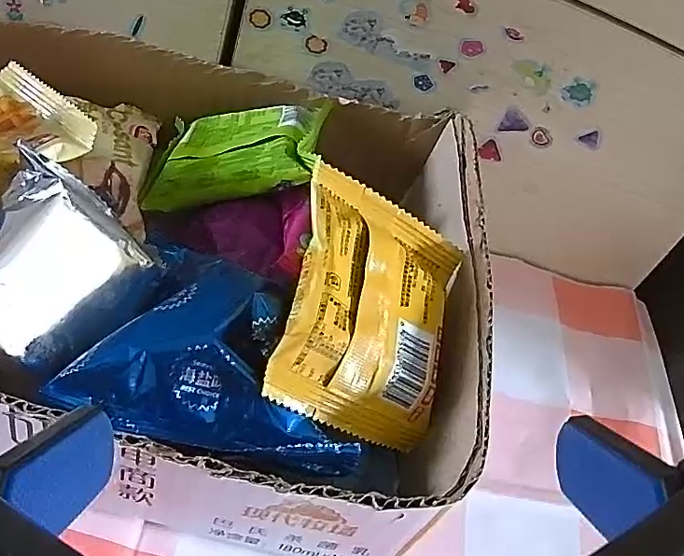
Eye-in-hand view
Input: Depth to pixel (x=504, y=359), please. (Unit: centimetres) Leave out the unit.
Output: 33.1
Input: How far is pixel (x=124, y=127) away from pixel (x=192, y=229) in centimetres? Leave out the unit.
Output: 7.0
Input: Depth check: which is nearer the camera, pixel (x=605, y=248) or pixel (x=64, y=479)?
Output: pixel (x=64, y=479)
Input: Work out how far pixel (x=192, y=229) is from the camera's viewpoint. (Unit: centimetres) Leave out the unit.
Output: 27.9
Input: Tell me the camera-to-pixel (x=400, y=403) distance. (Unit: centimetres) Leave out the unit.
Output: 21.8
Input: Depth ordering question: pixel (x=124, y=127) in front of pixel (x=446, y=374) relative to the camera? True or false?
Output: false
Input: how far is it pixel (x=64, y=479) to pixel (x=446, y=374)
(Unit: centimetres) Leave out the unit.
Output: 15.2
